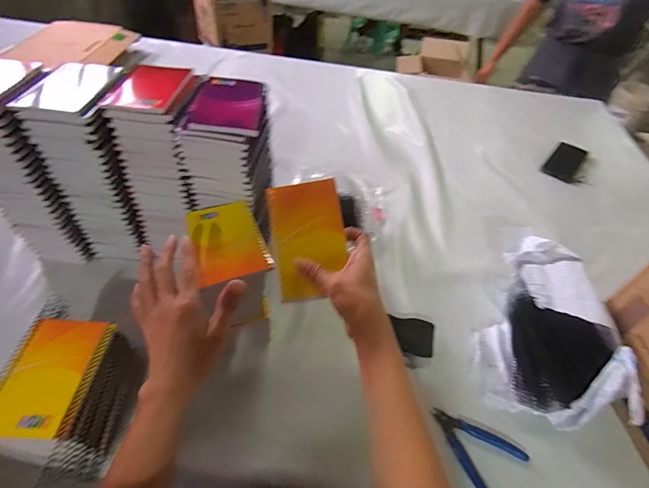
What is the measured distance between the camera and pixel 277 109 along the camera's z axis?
99.5cm

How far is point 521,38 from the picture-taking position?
150.3 cm

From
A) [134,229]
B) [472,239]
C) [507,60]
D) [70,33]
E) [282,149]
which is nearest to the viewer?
[134,229]

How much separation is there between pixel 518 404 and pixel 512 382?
3.5cm

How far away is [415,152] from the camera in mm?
918

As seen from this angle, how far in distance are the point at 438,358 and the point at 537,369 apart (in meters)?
0.142

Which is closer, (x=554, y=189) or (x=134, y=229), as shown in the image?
(x=134, y=229)

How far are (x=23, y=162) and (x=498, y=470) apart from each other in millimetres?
708

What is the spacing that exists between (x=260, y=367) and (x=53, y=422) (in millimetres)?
243

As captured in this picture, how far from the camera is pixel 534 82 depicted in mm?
1472

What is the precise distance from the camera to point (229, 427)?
0.485m

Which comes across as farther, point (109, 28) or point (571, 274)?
point (109, 28)

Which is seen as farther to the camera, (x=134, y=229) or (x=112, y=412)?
(x=134, y=229)

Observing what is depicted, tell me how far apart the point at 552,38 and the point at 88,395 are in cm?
174.4

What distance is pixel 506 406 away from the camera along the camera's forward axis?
1.642 feet

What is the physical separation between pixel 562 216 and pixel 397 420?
713 mm

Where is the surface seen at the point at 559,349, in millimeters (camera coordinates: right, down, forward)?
(336, 150, 530)

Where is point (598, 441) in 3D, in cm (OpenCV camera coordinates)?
(42.2, 30.3, 57.2)

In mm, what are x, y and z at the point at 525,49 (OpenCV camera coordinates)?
(808, -780, 1492)

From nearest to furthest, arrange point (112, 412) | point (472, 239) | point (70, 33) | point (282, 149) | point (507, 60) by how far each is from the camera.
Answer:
point (112, 412)
point (472, 239)
point (282, 149)
point (70, 33)
point (507, 60)

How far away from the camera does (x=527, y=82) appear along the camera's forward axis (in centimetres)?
149.2

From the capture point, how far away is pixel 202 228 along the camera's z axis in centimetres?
47.5

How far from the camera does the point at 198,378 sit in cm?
34.5
